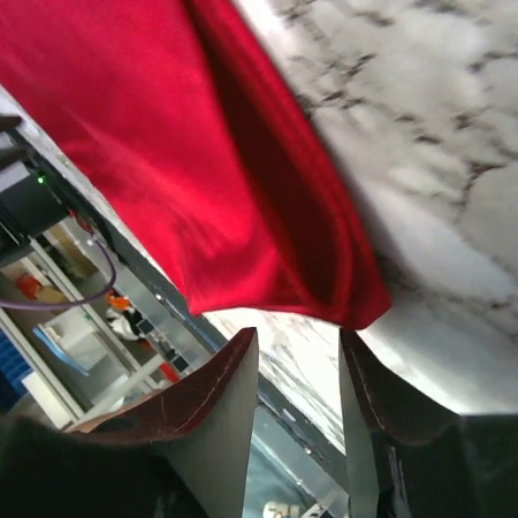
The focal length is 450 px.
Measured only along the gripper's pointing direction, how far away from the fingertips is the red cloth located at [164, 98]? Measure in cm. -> about 5.5 centimeters
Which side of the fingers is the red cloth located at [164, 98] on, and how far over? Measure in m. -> 0.042 meters left
